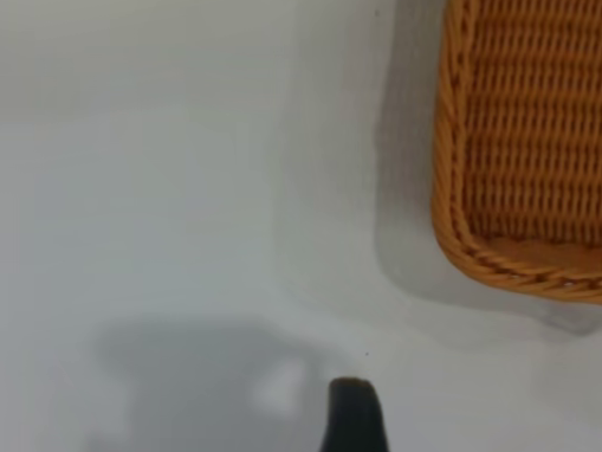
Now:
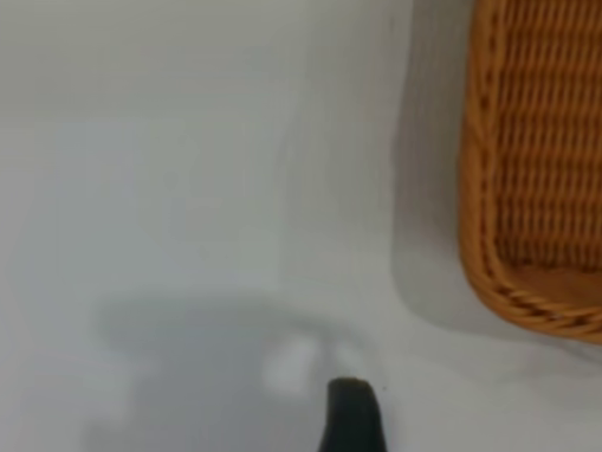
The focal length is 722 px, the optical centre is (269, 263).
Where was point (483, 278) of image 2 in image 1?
[452, 241]
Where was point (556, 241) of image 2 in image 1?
[526, 216]
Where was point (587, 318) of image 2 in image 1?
[546, 276]
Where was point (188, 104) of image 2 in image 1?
[184, 86]
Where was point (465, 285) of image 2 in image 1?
[441, 257]
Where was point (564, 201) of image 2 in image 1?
[534, 180]
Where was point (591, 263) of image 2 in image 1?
[559, 236]
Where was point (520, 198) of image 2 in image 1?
[493, 176]
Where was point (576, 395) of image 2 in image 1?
[544, 360]
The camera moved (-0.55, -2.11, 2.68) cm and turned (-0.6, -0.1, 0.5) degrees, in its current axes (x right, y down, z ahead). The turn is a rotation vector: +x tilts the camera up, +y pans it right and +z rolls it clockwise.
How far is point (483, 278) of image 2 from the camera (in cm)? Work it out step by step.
Same point in image 1: (452, 241)
Lens distortion: small
With the camera's turn undone = (452, 241) rotated by (0.6, 0.1, -0.5) degrees = (453, 232)
Parallax in y = 232 - 278 = -46 px
Pixels from centre = 232 - 263 = -31 px
Depth = (focal length · move down - pixels from centre · move ahead) / parallax = (722 · (-2.11) - (-31) · 2.68) / (-46) = (-1523.42 - (-83.08)) / (-46) = -1440.34 / (-46) = 31.3 cm
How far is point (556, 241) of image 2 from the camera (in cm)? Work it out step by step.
Same point in image 1: (526, 216)
Lens distortion: small
With the camera's turn undone = (526, 216) rotated by (0.6, 0.1, -0.5) degrees = (527, 206)
Parallax in y = 206 - 241 = -35 px
Pixels from centre = 206 - 263 = -57 px
Depth = (focal length · move down - pixels from centre · move ahead) / parallax = (722 · (-2.11) - (-57) · 2.68) / (-35) = (-1523.42 - (-152.76)) / (-35) = -1370.66 / (-35) = 39.2 cm
